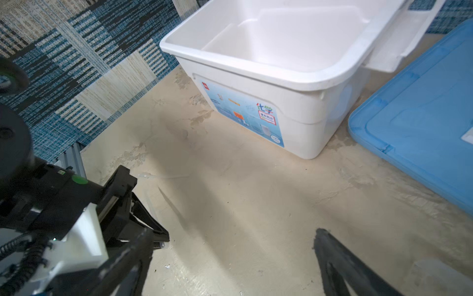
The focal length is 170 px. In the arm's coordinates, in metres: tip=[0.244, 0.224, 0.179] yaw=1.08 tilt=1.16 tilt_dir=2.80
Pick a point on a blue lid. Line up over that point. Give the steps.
Blue lid: pixel (411, 123)
Spot straight below the gripper: (273, 266)
Gap right in the image ≈ 0.231 m
Gap up in the image ≈ 0.157 m
Image right, in the arm's axes = (cos(yaw), sin(yaw)) = (cos(1.08), sin(1.08)) = (0.471, 0.882)
Image up, in the arm's axes = (-sin(yaw), cos(yaw)) = (-0.882, 0.471)
Move = gap right × image right + gap up × image up = 0.231 × (0.471, 0.882) + 0.157 × (-0.882, 0.471) = (-0.030, 0.278) m
Goal = tip + move = (0.244, 0.224) + (-0.030, 0.278) = (0.214, 0.502) m
Distance to move = √((-0.030)² + 0.278²) = 0.280 m
Lined up to begin with (within 0.02 m)? 0.280 ≥ 0.02, so no
